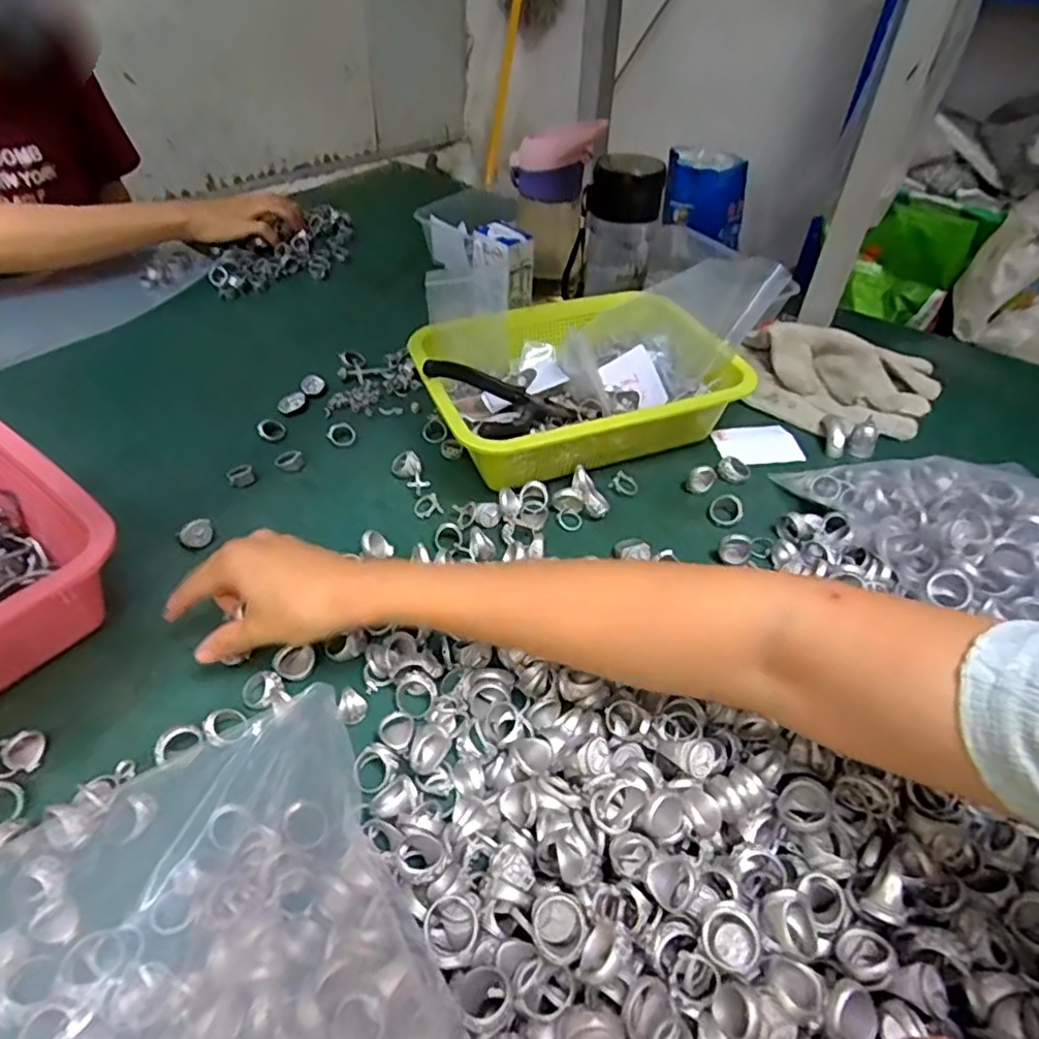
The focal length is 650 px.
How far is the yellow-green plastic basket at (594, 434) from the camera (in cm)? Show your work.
Edges: (438, 414), (740, 356)
Actual size ≈ 27.9 cm
Size in the image = sqrt((740 - 438)^2 + (414 - 356)^2) = 308 px
Depth = focal length * actual size / size in the image = 650 * 27.9 / 308 = 58.9 cm
